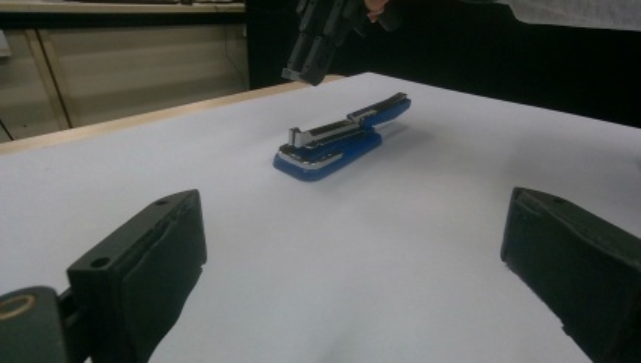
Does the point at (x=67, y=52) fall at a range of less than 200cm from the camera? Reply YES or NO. YES.
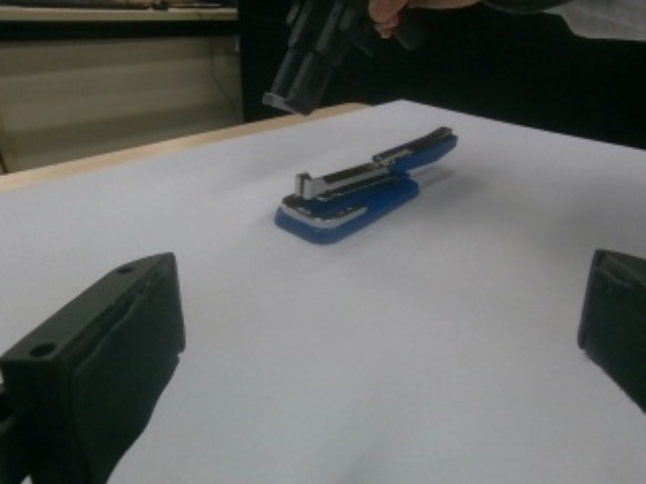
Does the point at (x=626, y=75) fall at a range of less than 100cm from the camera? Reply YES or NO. YES.
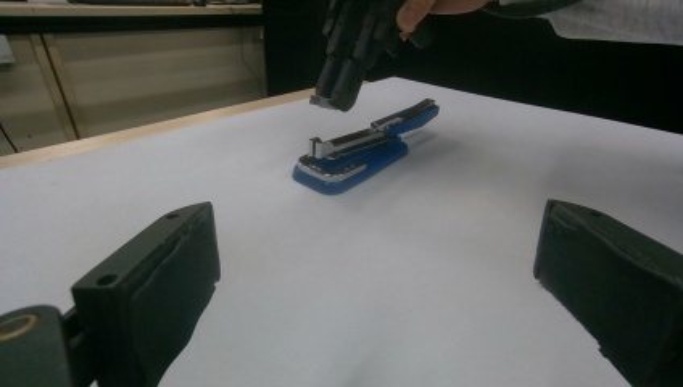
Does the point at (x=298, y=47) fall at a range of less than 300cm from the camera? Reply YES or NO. YES.
